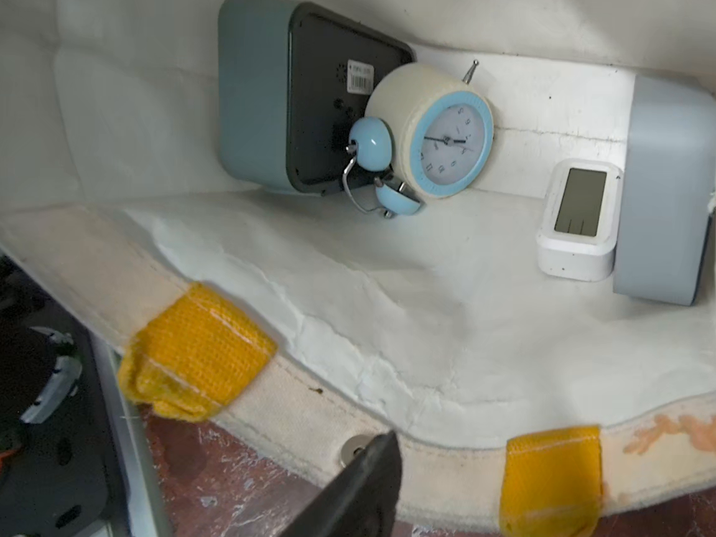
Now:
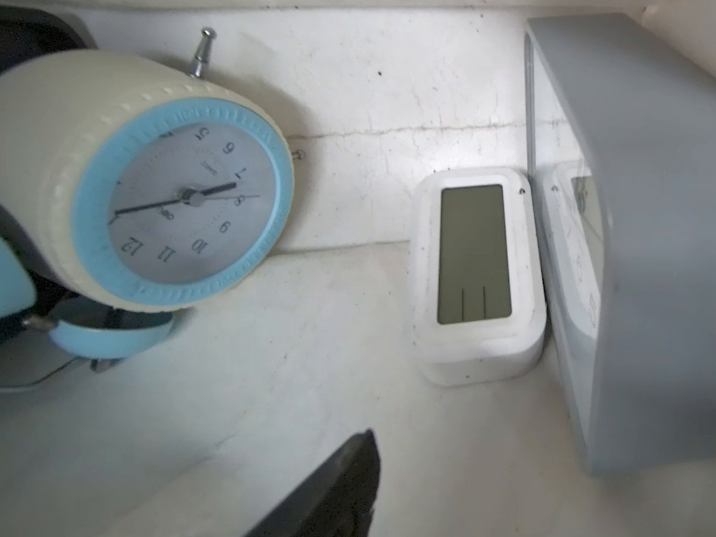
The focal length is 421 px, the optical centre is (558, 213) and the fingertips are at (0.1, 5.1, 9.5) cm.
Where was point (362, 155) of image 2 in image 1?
[528, 144]
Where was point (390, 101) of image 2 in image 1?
[551, 115]
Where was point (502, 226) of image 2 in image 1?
[601, 193]
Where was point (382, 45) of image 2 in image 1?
[556, 81]
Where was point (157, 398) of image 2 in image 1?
[407, 238]
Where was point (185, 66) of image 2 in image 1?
[460, 77]
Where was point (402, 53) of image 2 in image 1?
[565, 87]
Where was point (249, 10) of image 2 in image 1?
[493, 54]
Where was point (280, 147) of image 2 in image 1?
[491, 127]
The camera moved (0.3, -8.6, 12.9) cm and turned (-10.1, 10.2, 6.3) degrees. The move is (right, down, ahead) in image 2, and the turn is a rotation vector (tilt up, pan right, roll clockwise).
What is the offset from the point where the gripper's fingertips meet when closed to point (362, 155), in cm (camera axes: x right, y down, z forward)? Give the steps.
Same point in image 1: (528, 144)
Lens distortion: small
With the camera's turn undone = (528, 144) rotated by (10.1, -10.2, -6.3) degrees = (435, 70)
Parallax in y = 70 − 155 = -85 px
Pixels from centre = 70 − 213 = -143 px
Depth = (focal length × move down − pixels from centre × move ahead) / parallax = (421 × (-8.6) − (-143) × 12.9) / (-85) = (-3620.6 − (-1844.7)) / (-85) = -1775.9 / (-85) = 20.9 cm
Right of the camera ≈ -9.7 cm
Down from the camera ≈ -2.7 cm
From the fingertips = (right, down, depth) − fingertips = (-9.7, -2.7, 20.9) − (0.1, 5.1, 9.5) = (-9.8, -7.8, 11.4) cm
Would the fingertips close on that exact spot? no
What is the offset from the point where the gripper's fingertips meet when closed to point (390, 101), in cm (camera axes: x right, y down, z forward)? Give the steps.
Same point in image 1: (551, 115)
Lens distortion: small
With the camera's turn undone = (551, 115) rotated by (10.1, -10.2, -6.3) degrees = (456, 35)
Parallax in x = 456 − 390 = 66 px
Pixels from centre = 456 − 558 = -102 px
Depth = (focal length × move right − pixels from centre × move ahead) / parallax = (421 × 0.3 − (-102) × 12.9) / 66 = (126.3 − (-1315.8)) / 66 = 1442.1 / 66 = 21.8 cm
Right of the camera ≈ -8.7 cm
Down from the camera ≈ -5.4 cm
From the fingertips = (right, down, depth) − fingertips = (-8.7, -5.4, 21.8) − (0.1, 5.1, 9.5) = (-8.8, -10.5, 12.3) cm
Would the fingertips close on that exact spot? no
